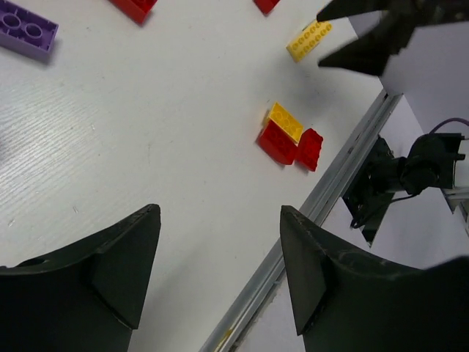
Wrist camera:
To push the purple lego at [26, 33] closer to the red lego at [274, 141], which way in the camera image should the gripper shove it, right or left? Answer: right
To help a person at the camera spot the purple lego at [26, 33], should I tell them it's left or right of the red lego at [274, 141]? Answer: left
If the photo is rotated 90 degrees clockwise, which ends up farther right: the purple lego at [26, 33] or the red lego at [274, 141]? Answer: the purple lego
